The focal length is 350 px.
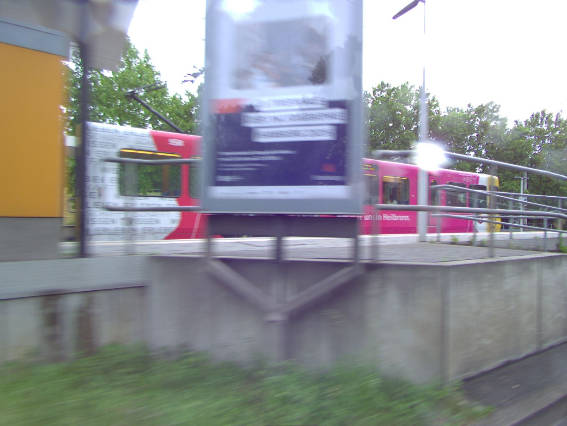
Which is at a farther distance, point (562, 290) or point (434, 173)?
point (434, 173)

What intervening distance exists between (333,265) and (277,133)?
1127 millimetres

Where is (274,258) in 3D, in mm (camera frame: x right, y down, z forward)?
(-73, 363, 2911)

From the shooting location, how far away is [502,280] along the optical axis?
3154 millimetres

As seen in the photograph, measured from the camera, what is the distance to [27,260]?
2910 mm

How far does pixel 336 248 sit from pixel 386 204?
0.60 meters

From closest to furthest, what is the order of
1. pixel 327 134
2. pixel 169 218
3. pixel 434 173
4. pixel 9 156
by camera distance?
pixel 327 134
pixel 9 156
pixel 169 218
pixel 434 173

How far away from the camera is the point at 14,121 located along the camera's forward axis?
2.94 m

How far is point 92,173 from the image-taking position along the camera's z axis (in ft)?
10.7

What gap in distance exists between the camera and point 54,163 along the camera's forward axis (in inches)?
121

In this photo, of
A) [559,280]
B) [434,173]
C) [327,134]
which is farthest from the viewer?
[434,173]

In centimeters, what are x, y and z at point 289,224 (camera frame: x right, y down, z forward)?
(5, 9, 281)

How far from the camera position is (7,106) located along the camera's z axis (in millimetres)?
2897

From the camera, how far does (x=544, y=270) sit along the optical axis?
3.51 meters

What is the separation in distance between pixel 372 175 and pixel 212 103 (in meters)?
1.45

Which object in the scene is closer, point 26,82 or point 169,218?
point 26,82

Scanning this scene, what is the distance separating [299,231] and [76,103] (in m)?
2.28

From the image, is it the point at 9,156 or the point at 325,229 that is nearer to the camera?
the point at 325,229

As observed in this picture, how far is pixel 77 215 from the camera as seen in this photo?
3.18 meters

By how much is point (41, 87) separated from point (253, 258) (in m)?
2.27

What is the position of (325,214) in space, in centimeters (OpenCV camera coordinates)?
(34, 1, 275)

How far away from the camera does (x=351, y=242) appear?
2682mm

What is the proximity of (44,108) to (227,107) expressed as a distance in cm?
157
